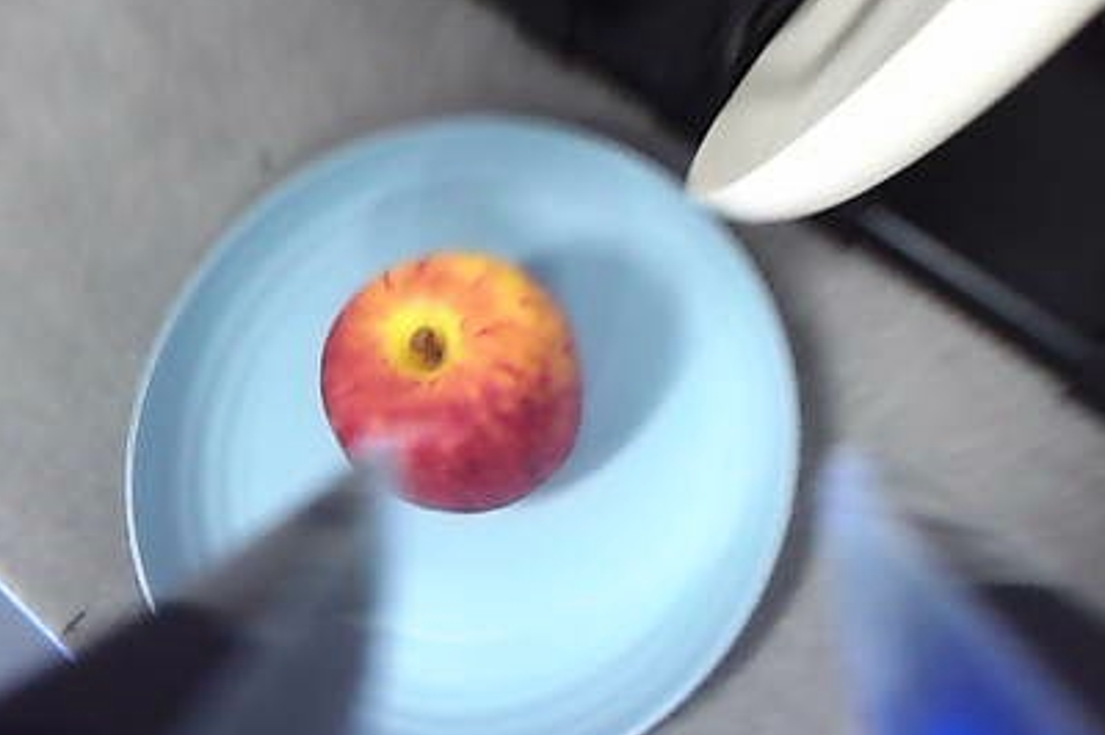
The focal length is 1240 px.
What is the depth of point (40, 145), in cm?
44.8
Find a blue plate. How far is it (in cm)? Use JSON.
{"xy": [551, 623], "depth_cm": 36.8}
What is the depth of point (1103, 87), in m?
0.413
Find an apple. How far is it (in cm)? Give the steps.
Position in the image: (451, 388)
Edge pixels: (321, 381), (578, 381)
Apparent size = 578 - 321 = 257 px
Actual size ≈ 7.0 cm
Depth = focal length × actual size / apparent size = 1240 × 7.0 / 257 = 33.8 cm
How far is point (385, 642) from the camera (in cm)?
37.0
